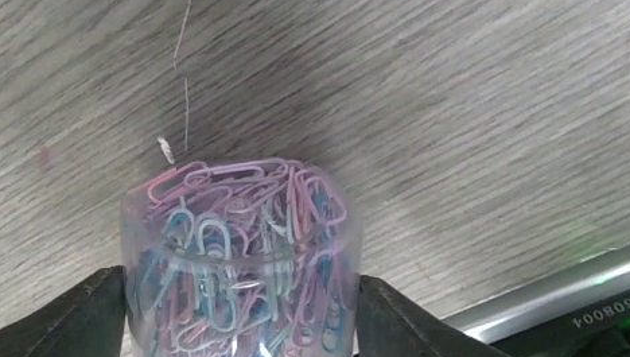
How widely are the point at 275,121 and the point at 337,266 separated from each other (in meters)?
0.045

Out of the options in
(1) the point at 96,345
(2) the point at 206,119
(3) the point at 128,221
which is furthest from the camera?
(2) the point at 206,119

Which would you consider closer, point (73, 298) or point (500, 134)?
point (73, 298)

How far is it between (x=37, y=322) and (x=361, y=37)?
0.099m

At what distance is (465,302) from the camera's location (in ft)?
0.625

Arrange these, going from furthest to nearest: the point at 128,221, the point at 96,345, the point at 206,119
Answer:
the point at 206,119
the point at 128,221
the point at 96,345

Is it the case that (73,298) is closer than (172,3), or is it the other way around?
(73,298)

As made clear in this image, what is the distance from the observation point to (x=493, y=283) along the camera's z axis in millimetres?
187

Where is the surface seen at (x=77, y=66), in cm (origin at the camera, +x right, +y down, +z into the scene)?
(-6.2, -2.9, 14.7)

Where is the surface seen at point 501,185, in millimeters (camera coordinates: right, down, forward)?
(52, 2, 170)

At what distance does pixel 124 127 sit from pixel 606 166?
132 mm

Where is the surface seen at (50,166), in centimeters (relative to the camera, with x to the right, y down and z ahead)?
(-7.6, -0.4, 16.0)

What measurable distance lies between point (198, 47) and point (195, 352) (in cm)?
7.5

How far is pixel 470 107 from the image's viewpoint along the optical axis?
158 mm

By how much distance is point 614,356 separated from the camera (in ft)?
0.593

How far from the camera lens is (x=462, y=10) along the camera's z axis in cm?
14.6

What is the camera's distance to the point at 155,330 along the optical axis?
12.9 centimetres

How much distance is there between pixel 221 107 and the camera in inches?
6.07

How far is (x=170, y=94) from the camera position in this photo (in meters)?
0.152

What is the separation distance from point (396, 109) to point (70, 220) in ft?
0.328

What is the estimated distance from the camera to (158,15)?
14.2 centimetres

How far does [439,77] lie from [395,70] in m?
0.011

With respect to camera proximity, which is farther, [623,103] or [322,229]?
[623,103]
